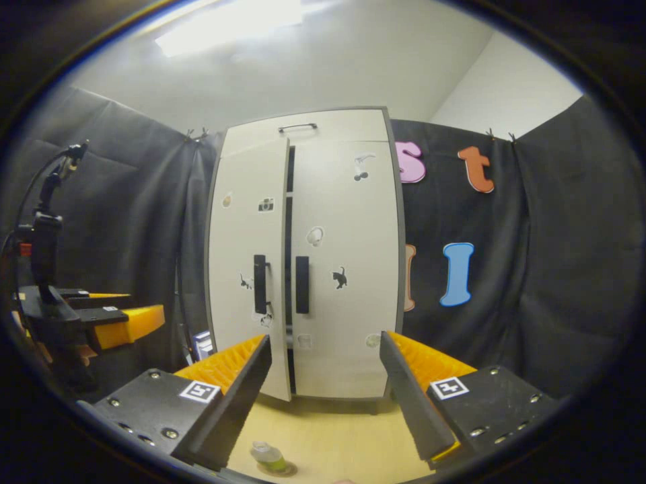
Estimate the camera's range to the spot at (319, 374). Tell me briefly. The camera is 45.6 centimetres from the spot at (319, 374).
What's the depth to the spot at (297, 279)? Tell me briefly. Roughly 47.6 centimetres.
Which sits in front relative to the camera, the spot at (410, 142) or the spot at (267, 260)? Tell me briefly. The spot at (267, 260) sits closer.
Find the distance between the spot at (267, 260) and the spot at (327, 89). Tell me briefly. I get 203.9 centimetres.
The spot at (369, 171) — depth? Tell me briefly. That's 49.9 centimetres.
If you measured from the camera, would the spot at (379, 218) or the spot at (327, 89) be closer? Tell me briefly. The spot at (379, 218) is nearer.
